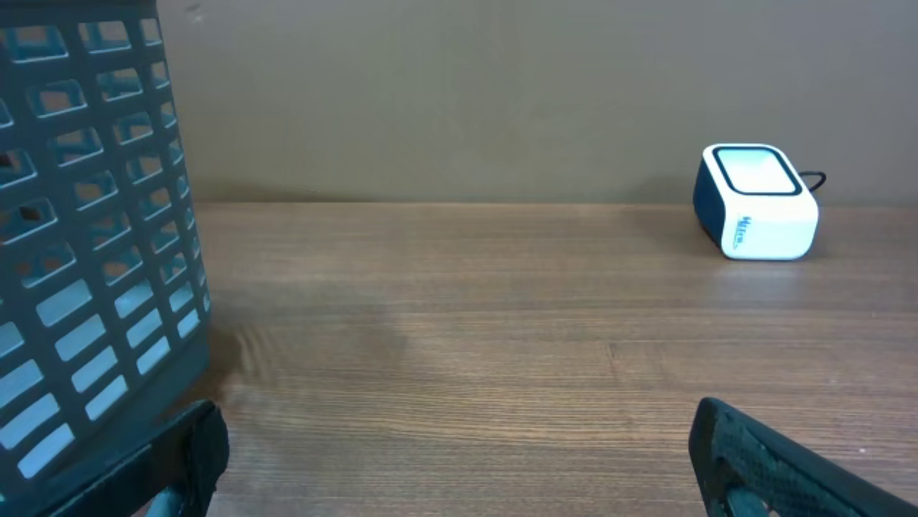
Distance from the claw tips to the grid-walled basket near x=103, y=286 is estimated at 0.25 metres.
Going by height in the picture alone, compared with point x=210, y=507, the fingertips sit higher.
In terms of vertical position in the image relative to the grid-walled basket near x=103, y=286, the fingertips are further down.
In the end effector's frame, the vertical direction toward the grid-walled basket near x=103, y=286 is down.
